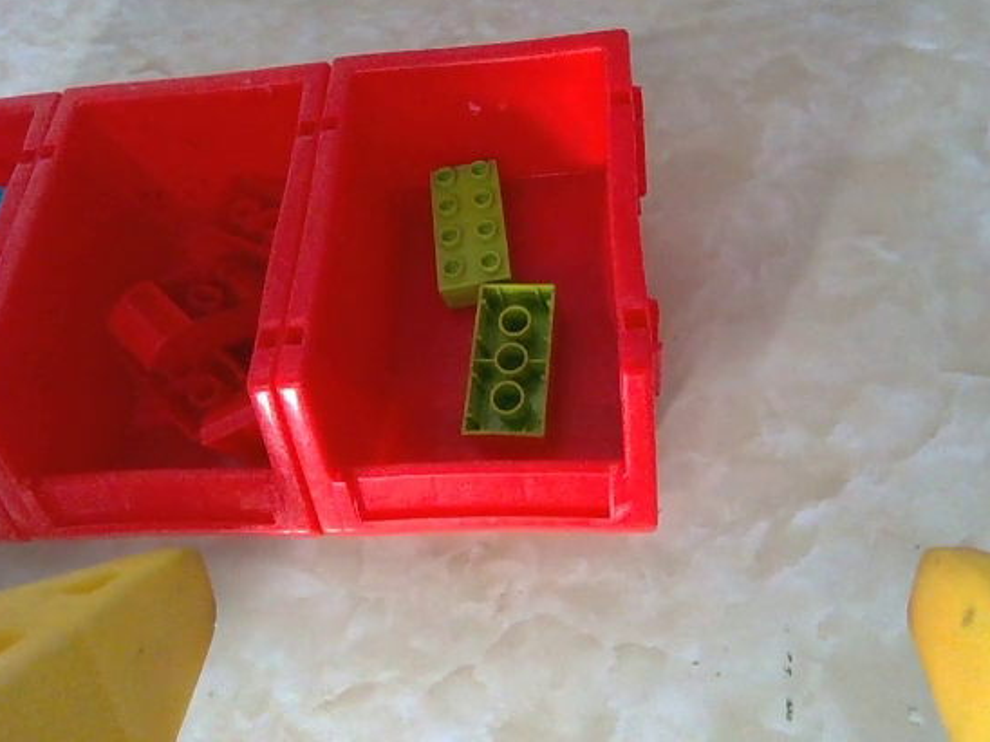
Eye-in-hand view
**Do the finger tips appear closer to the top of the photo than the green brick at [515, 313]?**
No.

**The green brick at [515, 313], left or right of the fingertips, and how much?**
Seen from the wrist camera, the green brick at [515, 313] is offset from the fingertips by 0.7 in to the left.

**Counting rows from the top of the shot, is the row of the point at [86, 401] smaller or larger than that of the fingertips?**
The row number is smaller for the point at [86, 401].

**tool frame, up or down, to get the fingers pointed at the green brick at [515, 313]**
In the tool frame, pointing straight at the green brick at [515, 313] requires the gripper to move down.

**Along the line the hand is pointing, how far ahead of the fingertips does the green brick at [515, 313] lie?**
The forward offset of the green brick at [515, 313] from the gripper's fingertips along the gripper's axis is 7.5 in.

